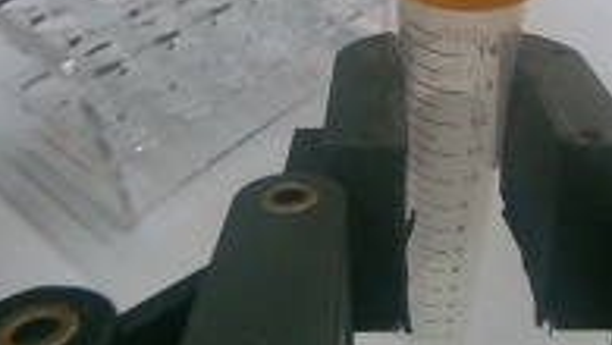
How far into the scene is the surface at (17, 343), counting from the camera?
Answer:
6.3cm
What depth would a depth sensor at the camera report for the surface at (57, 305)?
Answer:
6.6cm
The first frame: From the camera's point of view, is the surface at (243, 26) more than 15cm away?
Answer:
yes
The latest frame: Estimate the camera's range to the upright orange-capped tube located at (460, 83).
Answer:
8.3cm
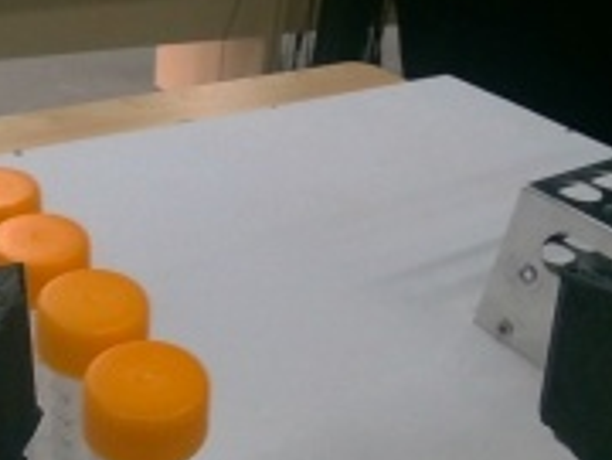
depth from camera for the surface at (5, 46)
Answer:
152.7cm
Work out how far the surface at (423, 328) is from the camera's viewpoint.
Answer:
35.1cm
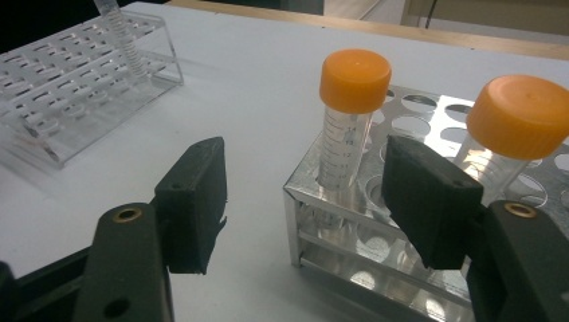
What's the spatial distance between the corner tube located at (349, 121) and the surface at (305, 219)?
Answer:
6.5cm
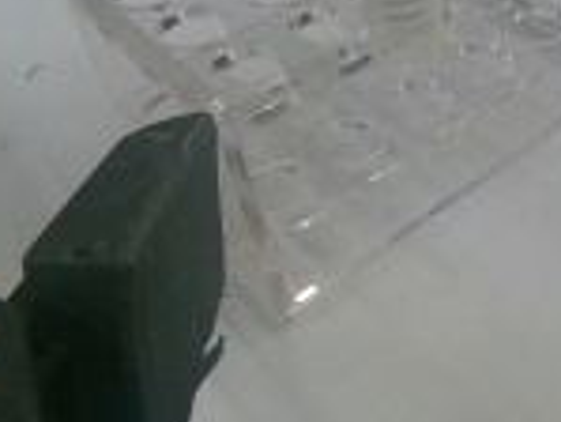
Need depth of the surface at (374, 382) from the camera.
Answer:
20.5cm
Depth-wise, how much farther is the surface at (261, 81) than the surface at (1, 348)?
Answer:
11.2cm
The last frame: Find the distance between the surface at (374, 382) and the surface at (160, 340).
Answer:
13.1cm
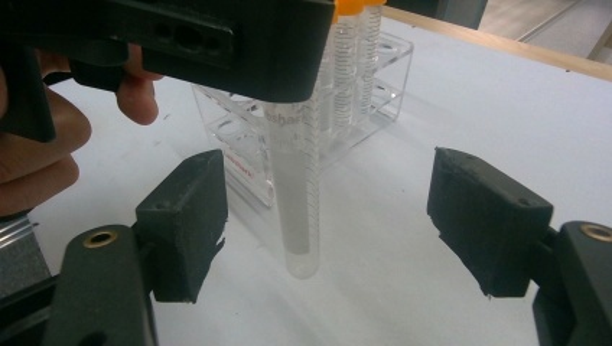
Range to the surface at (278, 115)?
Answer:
8.5cm
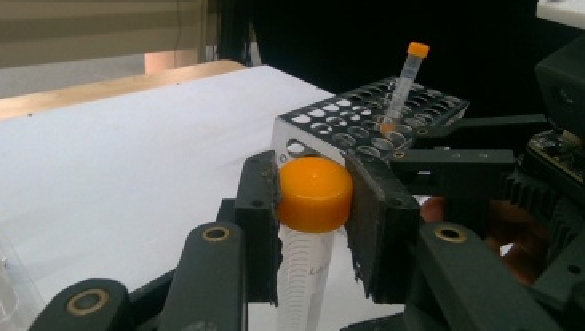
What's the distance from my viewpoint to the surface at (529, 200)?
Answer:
14.1cm
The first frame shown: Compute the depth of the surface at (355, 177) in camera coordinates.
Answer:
7.7cm
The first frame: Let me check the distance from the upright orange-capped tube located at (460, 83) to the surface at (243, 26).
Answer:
20.2cm
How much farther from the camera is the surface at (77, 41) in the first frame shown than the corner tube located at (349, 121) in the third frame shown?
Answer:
15.2cm
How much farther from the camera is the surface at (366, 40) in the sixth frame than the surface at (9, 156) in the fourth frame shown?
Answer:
84.8cm
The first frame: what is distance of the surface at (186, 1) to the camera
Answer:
25.9cm
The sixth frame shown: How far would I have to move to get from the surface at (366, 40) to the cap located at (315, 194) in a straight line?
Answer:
115.1cm
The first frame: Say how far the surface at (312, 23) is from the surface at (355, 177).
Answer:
23.4cm
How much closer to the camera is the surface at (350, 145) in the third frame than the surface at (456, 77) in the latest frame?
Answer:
87.8cm
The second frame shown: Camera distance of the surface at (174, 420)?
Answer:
11.2cm
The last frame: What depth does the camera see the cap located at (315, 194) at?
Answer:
8.9cm
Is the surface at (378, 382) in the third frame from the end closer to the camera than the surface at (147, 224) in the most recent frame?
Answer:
yes
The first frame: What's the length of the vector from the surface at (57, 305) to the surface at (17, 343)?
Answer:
0.4cm
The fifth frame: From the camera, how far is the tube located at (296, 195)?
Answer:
10.8cm
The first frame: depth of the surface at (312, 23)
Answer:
30.1cm
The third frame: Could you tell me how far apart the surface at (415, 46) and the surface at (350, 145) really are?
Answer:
34.1cm
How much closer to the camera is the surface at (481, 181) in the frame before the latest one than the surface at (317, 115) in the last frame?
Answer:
25.2cm
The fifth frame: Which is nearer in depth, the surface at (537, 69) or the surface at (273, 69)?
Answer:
the surface at (273, 69)
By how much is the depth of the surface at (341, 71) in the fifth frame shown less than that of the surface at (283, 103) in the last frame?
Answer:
30.3cm
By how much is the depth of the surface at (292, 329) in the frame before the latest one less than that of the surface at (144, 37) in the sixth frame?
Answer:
139.8cm
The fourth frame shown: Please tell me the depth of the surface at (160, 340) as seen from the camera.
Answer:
8.2cm
